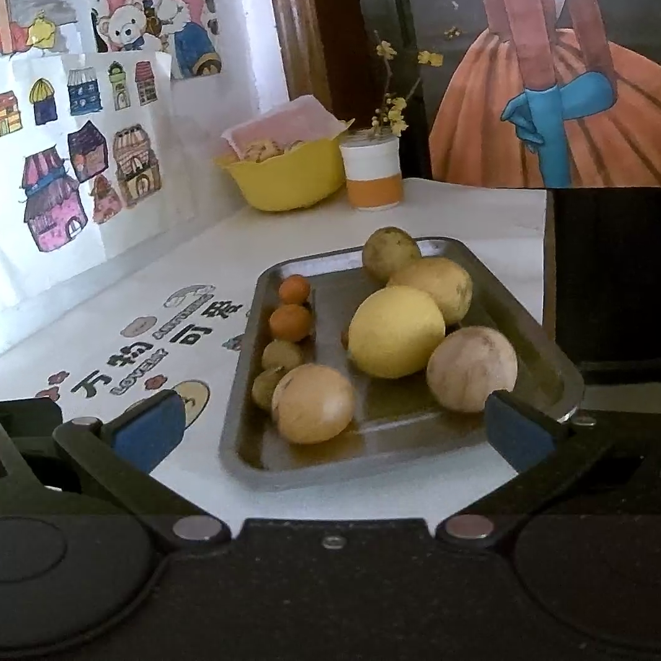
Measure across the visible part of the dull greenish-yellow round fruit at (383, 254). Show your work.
Actual size ≈ 4.6 cm
Opposite edges: (365, 268), (409, 236)
Size in the image = √((409 − 365)² + (268 − 236)²) = 54 px
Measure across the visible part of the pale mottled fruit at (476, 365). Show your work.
Actual size ≈ 5.0 cm
Opposite edges: (434, 395), (510, 342)
Size in the image = √((510 − 434)² + (395 − 342)²) = 93 px
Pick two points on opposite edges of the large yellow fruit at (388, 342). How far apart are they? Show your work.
Actual size ≈ 6.0 cm
Opposite edges: (368, 373), (422, 291)
Size in the image = √((422 − 368)² + (373 − 291)²) = 98 px
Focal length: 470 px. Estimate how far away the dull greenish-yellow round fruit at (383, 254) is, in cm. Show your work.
Depth = focal length × actual size ÷ size in the image = 470 × 4.6 ÷ 54 = 40.0 cm
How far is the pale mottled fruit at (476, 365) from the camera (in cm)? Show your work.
Depth = focal length × actual size ÷ size in the image = 470 × 5.0 ÷ 93 = 25.3 cm
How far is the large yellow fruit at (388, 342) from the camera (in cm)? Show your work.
Depth = focal length × actual size ÷ size in the image = 470 × 6.0 ÷ 98 = 28.8 cm
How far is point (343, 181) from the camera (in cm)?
69.1
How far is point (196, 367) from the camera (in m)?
0.34
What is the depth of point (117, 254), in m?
0.53
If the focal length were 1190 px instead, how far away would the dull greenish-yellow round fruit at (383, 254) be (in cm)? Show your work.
Depth = focal length × actual size ÷ size in the image = 1190 × 4.6 ÷ 54 = 101.4 cm
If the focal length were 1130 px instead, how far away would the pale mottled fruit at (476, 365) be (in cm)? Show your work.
Depth = focal length × actual size ÷ size in the image = 1130 × 5.0 ÷ 93 = 60.8 cm
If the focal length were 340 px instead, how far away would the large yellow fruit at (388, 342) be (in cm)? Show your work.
Depth = focal length × actual size ÷ size in the image = 340 × 6.0 ÷ 98 = 20.8 cm
